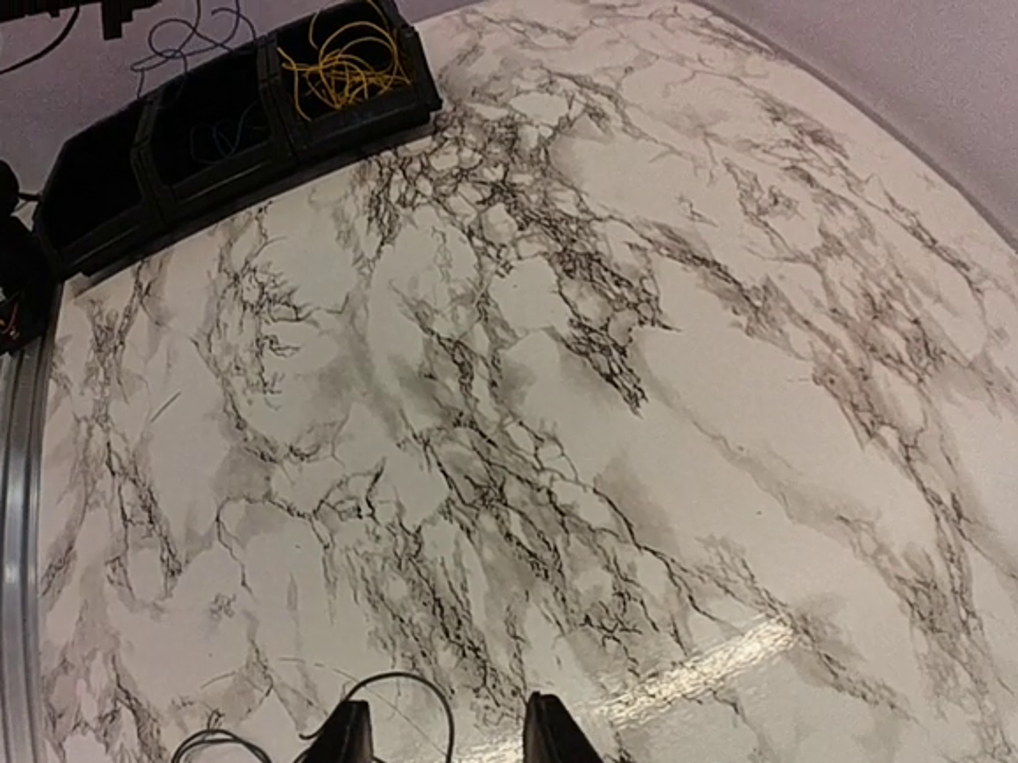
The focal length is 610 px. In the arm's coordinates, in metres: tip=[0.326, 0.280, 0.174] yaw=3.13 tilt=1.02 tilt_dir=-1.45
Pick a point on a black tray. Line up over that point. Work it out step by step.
Black tray: pixel (330, 133)
Going straight down, the gripper lands at: (528, 739)
Offset right in the image ~ -0.114 m
Offset up in the image ~ 0.412 m
Image right, in the arm's axes = (cos(yaw), sin(yaw)) = (cos(3.13), sin(3.13)) = (-1.000, 0.012)
Image up, in the arm's axes = (-sin(yaw), cos(yaw)) = (-0.012, -1.000)
Move = offset right * image right + offset up * image up = -0.114 * (-1.000, 0.012) + 0.412 * (-0.012, -1.000) = (0.109, -0.413) m
Goal = tip + move = (0.326, 0.280) + (0.109, -0.413) = (0.435, -0.133) m
Length of the move = sqrt(0.109**2 + (-0.413)**2) = 0.427 m
Lined up before moving (within 0.02 m)? 0.427 >= 0.02, so no
